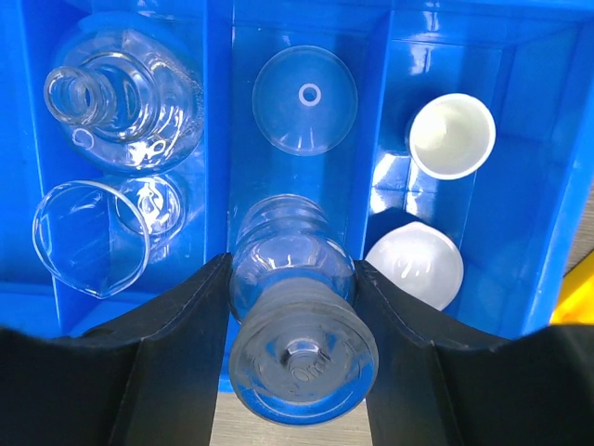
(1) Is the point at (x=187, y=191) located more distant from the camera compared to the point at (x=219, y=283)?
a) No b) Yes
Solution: b) Yes
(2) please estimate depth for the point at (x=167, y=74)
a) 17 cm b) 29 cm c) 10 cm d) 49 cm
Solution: a) 17 cm
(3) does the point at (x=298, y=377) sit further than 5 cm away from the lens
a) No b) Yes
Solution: b) Yes
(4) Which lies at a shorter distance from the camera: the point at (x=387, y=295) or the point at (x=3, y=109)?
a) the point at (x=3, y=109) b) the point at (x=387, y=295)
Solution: b) the point at (x=387, y=295)
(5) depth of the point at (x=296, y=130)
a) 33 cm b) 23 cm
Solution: b) 23 cm
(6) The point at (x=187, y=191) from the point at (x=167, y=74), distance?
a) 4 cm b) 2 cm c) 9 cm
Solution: c) 9 cm
